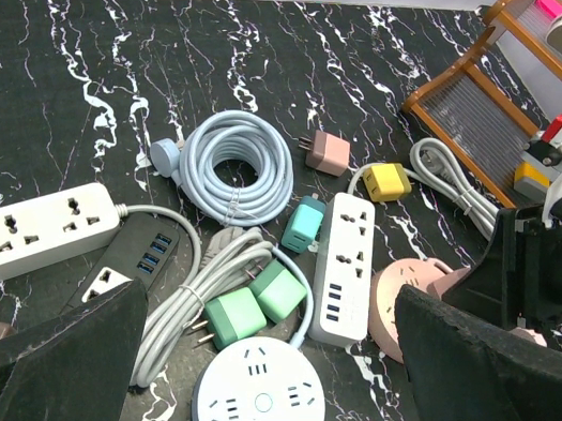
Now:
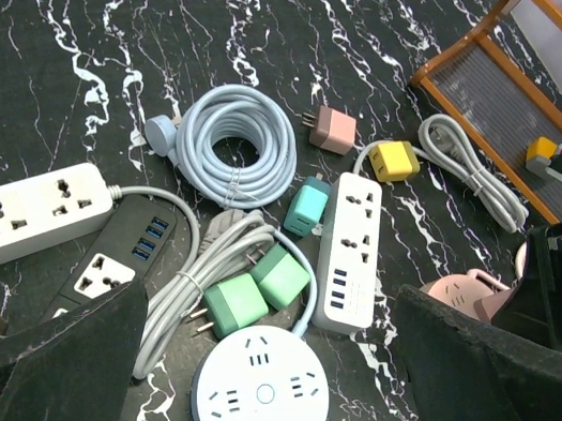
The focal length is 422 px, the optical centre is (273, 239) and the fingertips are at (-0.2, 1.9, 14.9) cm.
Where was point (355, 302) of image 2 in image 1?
[350, 315]
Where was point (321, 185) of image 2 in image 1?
[317, 204]
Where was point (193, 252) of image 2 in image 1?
[194, 267]
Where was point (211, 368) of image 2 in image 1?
[211, 377]
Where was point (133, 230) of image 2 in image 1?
[138, 246]
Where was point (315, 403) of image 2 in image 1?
[311, 412]
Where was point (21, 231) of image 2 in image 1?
[33, 246]
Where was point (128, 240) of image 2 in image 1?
[134, 255]
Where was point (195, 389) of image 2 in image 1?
[195, 398]
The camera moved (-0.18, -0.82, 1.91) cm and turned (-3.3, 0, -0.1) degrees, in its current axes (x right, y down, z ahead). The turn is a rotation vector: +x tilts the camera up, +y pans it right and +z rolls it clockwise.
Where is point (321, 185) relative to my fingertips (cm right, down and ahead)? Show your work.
Same point in image 1: (317, 204)
Lens distortion: small
With the camera's turn undone = (317, 204) rotated by (3.3, 0, 0.1) degrees = (317, 179)
Shift in y = 179 − 185 = -6 px, too small to triangulate
Estimated depth ≈ 40.3 cm
Right of the camera = (x − centre x) × depth / focal length = (321 − 273) × 40.3 / 422 = 4.6 cm
Down from the camera = (y − centre y) × depth / focal length = (185 − 239) × 40.3 / 422 = -5.2 cm
From the fingertips = (right, down, depth) − fingertips = (4.6, -5.2, 40.3) − (-0.2, 1.9, 14.9) = (4.8, -7.1, 25.4) cm
Between the fingers? no
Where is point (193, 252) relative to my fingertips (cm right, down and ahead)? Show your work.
Same point in image 1: (194, 267)
Lens distortion: small
With the camera's turn undone = (194, 267) rotated by (3.3, 0, 0.1) degrees = (194, 243)
Shift in y = 243 − 252 = -9 px, too small to triangulate
Estimated depth ≈ 36.6 cm
Right of the camera = (x − centre x) × depth / focal length = (193 − 273) × 36.6 / 422 = -6.9 cm
Down from the camera = (y − centre y) × depth / focal length = (252 − 239) × 36.6 / 422 = 1.1 cm
From the fingertips = (right, down, depth) − fingertips = (-6.9, 1.1, 36.6) − (-0.2, 1.9, 14.9) = (-6.7, -0.8, 21.7) cm
Between the fingers? no
